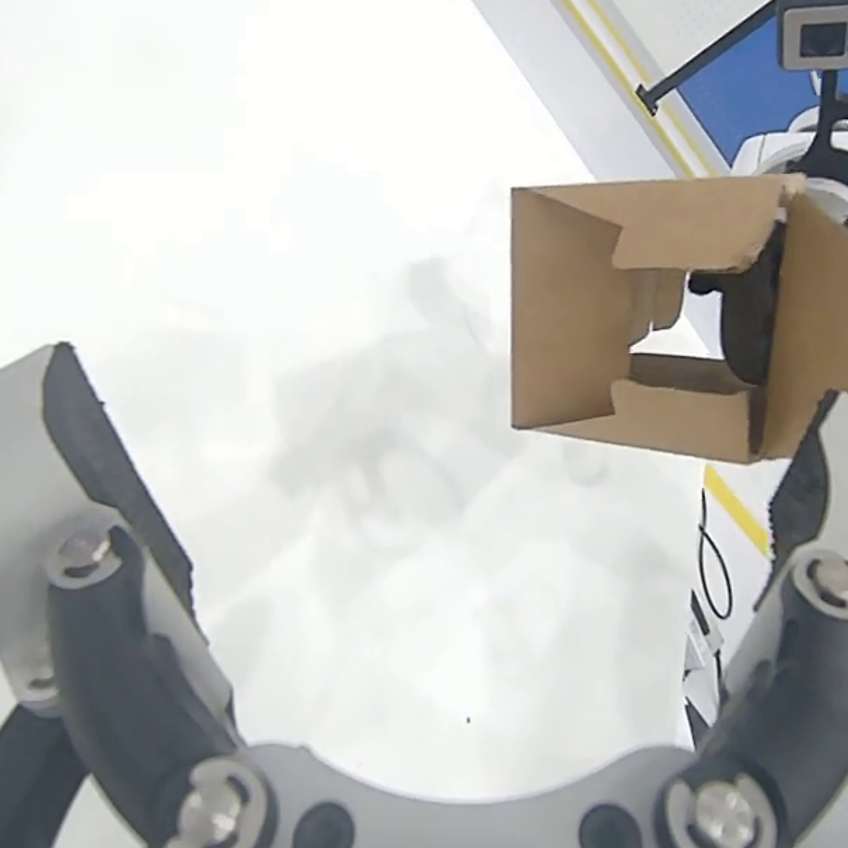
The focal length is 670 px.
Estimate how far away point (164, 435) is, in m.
0.28
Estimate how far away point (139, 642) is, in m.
0.07
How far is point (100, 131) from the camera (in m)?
0.31
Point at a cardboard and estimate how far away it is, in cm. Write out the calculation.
Position in the image: (600, 258)
Endpoints: (733, 461), (759, 176)
Size in pixels = √((759 − 733)² + (461 − 176)²) = 286 px
Physical size ≈ 8.2 cm
Depth = focal length × physical size / size in pixels = 670 × 8.2 / 286 = 19.2 cm
